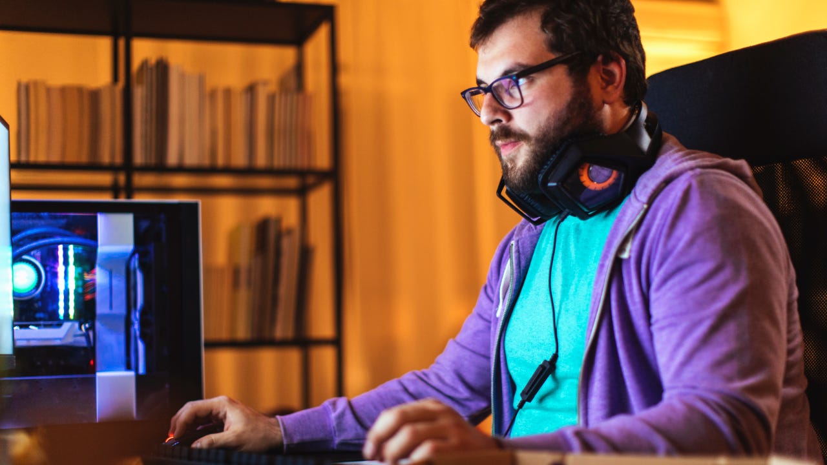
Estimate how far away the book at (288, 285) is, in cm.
249.8
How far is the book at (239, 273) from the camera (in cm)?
249.4
